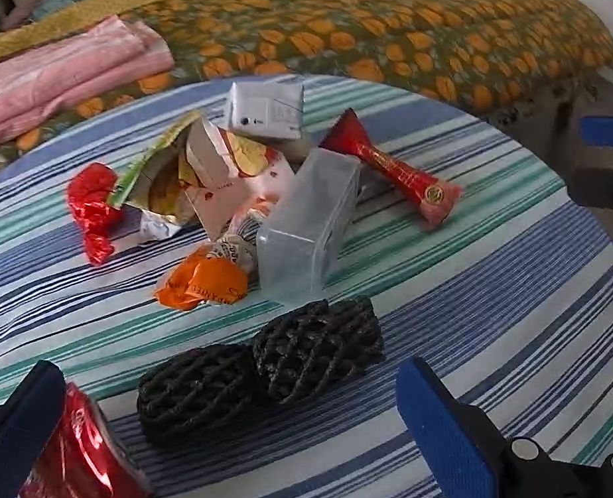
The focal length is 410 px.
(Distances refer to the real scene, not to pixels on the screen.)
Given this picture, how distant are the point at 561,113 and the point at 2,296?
160.6cm

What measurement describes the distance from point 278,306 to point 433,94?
1.726ft

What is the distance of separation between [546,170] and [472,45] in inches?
18.45

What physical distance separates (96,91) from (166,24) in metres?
0.337

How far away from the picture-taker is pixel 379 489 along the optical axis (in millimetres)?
169

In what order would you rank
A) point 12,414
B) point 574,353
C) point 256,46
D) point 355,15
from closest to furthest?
point 12,414 → point 574,353 → point 256,46 → point 355,15

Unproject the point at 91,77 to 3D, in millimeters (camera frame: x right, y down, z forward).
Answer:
(-288, -243, 471)

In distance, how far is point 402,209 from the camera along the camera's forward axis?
1.008ft

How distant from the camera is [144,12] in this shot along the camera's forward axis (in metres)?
0.825

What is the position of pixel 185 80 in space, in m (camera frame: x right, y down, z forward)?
(-0.162, -0.237, 0.515)

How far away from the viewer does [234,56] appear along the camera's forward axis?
53.8cm

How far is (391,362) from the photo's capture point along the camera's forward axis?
8.54 inches

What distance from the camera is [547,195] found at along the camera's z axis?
1.030 feet

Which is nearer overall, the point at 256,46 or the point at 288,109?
the point at 288,109

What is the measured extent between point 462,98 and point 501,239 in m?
0.463

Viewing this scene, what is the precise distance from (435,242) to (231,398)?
0.182 m

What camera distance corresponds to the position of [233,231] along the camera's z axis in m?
0.241

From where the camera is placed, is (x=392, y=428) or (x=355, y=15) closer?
(x=392, y=428)

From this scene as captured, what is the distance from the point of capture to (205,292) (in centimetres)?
19.6

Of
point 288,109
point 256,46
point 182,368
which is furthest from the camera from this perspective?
point 256,46

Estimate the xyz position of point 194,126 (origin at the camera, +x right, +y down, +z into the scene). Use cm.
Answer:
(-7.1, -8.1, 25.0)

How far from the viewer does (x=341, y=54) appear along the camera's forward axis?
23.00 inches

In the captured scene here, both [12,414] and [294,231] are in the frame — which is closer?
[12,414]
